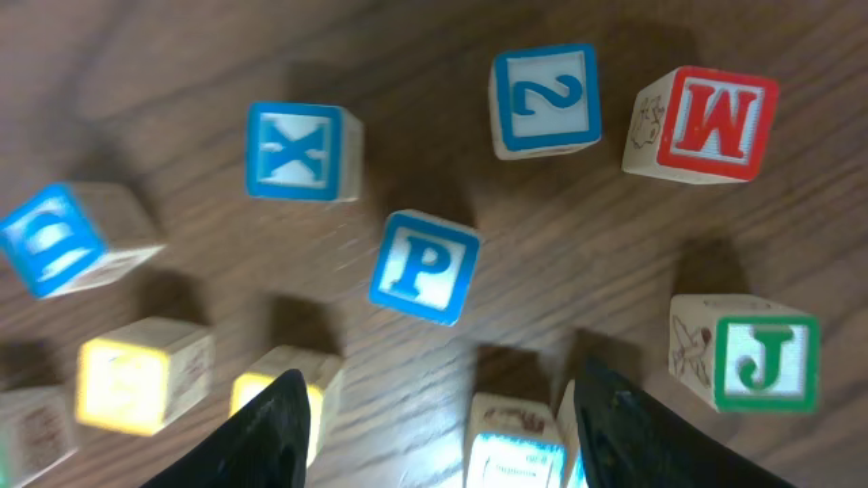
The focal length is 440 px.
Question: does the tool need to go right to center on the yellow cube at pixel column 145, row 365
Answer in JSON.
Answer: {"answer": false}

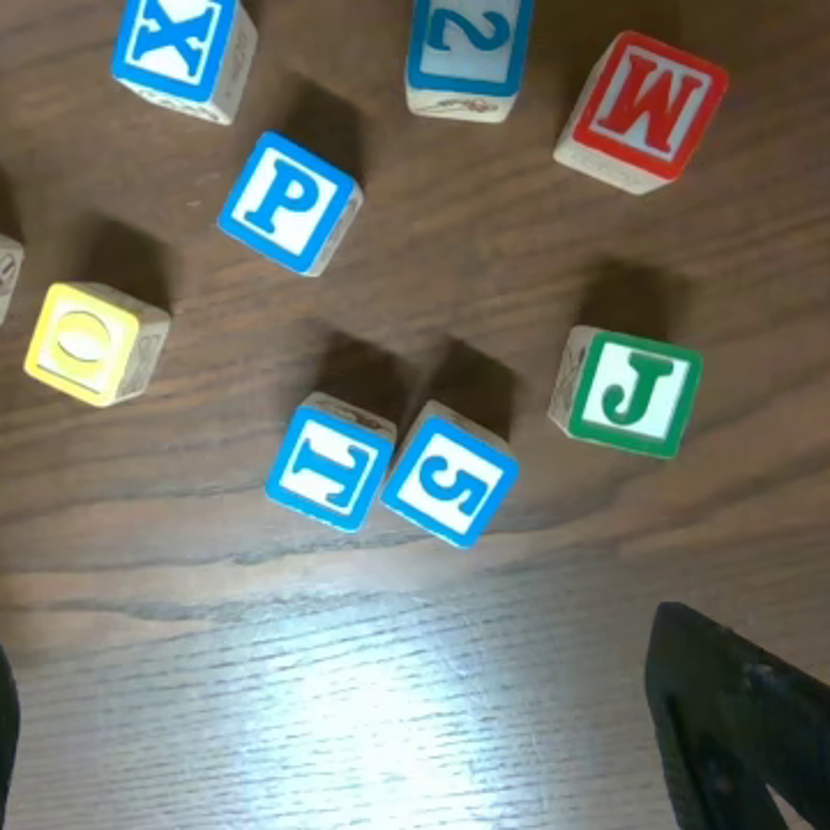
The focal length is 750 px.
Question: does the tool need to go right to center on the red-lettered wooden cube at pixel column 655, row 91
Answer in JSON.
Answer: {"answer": true}

